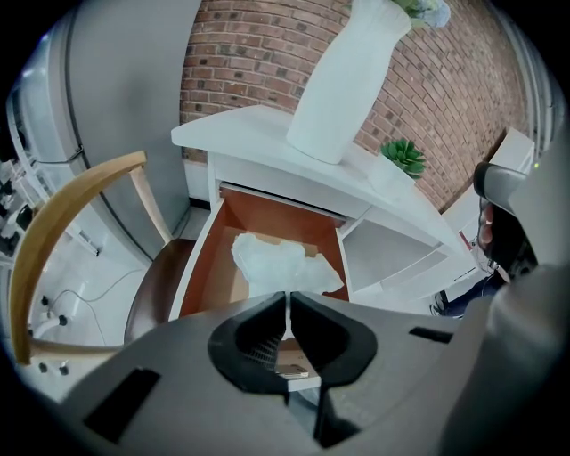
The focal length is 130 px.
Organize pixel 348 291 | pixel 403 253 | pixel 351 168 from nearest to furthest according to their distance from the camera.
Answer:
pixel 351 168 < pixel 348 291 < pixel 403 253

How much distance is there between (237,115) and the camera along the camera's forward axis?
21.6 centimetres

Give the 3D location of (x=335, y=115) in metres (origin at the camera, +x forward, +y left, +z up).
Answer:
(0.121, -0.055, 0.126)

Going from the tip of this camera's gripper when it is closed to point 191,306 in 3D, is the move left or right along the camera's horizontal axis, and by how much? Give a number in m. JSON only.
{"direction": "left", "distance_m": 0.167}

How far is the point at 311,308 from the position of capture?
7.8 centimetres

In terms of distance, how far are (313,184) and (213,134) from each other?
0.17 metres

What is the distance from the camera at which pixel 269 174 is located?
0.686 ft

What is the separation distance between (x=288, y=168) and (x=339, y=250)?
9.01 inches

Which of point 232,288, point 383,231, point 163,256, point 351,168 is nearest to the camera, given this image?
point 351,168

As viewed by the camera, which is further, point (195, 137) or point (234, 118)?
point (234, 118)

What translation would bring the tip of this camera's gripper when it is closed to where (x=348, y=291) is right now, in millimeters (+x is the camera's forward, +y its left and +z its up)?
(125, -114, -74)

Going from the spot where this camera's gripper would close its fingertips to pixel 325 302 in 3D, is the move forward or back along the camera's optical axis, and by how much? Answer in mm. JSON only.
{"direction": "back", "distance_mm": 28}

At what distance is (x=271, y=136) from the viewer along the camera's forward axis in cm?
17.1

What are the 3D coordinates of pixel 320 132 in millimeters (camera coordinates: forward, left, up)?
(138, -40, 112)

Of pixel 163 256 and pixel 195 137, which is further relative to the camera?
pixel 163 256

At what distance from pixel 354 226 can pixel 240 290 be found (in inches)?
11.72

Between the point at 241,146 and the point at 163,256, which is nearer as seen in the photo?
the point at 241,146

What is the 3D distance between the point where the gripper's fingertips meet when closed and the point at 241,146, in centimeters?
15.0

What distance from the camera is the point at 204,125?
0.14 metres

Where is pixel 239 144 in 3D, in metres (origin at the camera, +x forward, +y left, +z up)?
(0.127, 0.051, 0.089)

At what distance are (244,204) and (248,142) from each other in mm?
166

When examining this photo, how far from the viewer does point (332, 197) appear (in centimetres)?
23.9

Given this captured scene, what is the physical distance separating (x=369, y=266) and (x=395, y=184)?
0.78 meters

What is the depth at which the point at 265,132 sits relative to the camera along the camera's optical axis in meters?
0.18

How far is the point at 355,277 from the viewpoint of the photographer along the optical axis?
2.774ft

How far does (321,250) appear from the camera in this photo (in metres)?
0.37

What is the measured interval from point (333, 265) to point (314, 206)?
0.15 m
